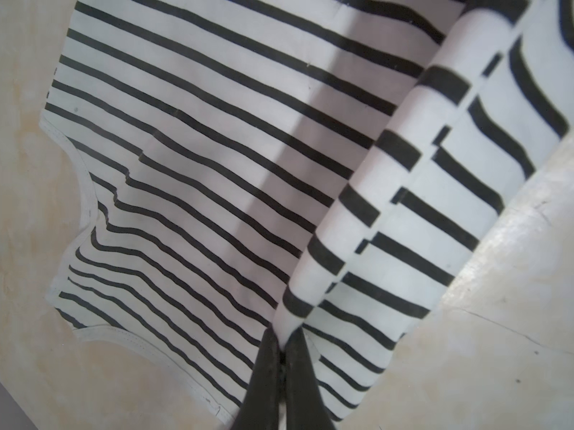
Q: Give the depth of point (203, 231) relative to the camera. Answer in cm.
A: 16.9 centimeters
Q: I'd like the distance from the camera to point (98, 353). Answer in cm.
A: 22.9 centimeters
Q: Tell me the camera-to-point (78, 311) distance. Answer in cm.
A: 22.1 centimeters
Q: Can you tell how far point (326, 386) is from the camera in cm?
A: 14.5 centimeters
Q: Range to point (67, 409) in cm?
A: 26.0 centimeters
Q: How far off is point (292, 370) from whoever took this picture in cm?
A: 7.1 centimeters
